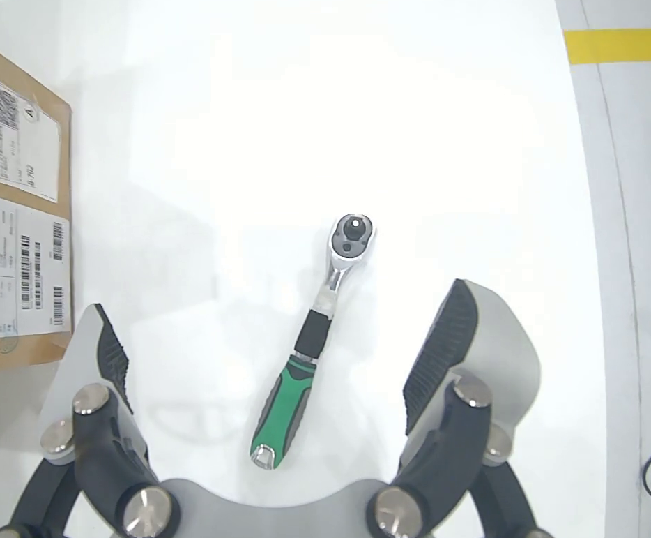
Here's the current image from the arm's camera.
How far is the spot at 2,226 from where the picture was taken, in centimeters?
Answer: Its depth is about 21 centimeters.
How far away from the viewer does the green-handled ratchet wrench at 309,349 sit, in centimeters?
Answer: Depth: 25 centimeters.
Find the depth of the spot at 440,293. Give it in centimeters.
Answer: About 26 centimeters from the camera.
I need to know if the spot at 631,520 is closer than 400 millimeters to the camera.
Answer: No
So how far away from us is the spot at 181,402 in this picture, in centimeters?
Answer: Roughly 27 centimeters.
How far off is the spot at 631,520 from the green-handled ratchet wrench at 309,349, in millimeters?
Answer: 1097 millimeters or so.
